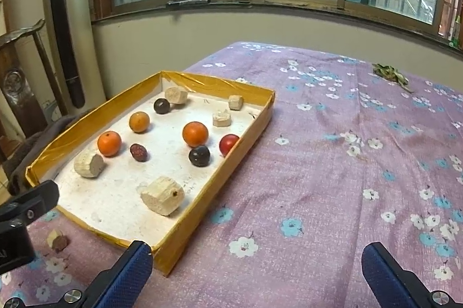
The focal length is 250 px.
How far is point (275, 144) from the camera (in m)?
0.341
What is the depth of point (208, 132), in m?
0.322
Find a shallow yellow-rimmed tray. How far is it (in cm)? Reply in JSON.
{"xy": [105, 204], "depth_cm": 24.2}
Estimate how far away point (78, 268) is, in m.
0.184
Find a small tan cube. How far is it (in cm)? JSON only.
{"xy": [164, 195], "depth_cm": 22.2}
